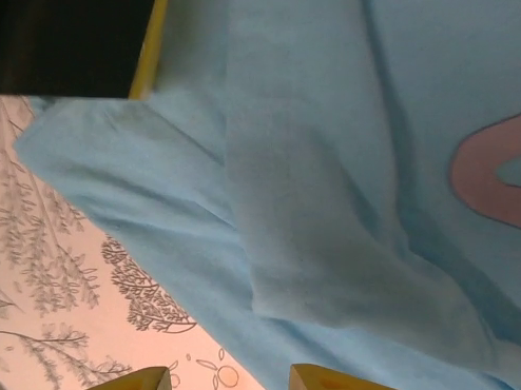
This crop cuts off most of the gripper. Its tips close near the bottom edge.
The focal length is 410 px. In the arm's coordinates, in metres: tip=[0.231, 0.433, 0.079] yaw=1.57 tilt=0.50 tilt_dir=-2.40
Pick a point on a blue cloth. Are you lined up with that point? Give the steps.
Blue cloth: at (287, 184)
Where the gripper would land: (281, 318)
Gap right in the picture ≈ 0.003 m
Gap up in the picture ≈ 0.046 m
Picture right, in the arm's axes = (cos(yaw), sin(yaw)) = (cos(1.57), sin(1.57)) = (0.001, 1.000)
Picture up, in the arm's axes = (-sin(yaw), cos(yaw)) = (-1.000, 0.001)
Move = gap right × picture right + gap up × picture up = 0.003 × (0.001, 1.000) + 0.046 × (-1.000, 0.001) = (-0.046, 0.003) m
Goal = tip + move = (0.231, 0.433) + (-0.046, 0.003) = (0.185, 0.436) m
Distance to move = √((-0.046)² + 0.003²) = 0.046 m
Lined up (within 0.02 m)? 0.046 ≥ 0.02, so no
